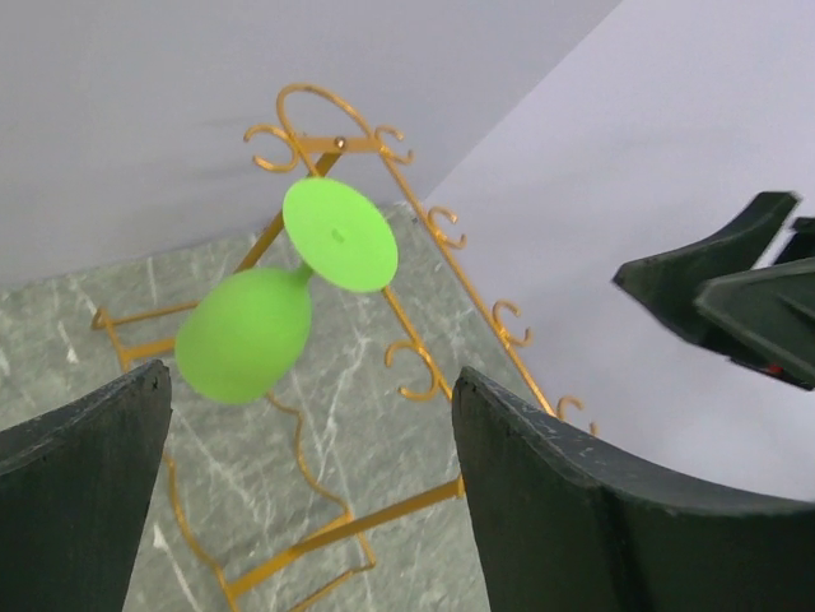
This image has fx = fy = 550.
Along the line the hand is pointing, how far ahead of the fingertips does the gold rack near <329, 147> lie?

22.7 cm

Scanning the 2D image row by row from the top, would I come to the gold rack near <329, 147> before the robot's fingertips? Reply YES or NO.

YES

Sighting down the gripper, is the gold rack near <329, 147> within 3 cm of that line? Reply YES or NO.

NO

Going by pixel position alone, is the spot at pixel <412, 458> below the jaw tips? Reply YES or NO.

YES

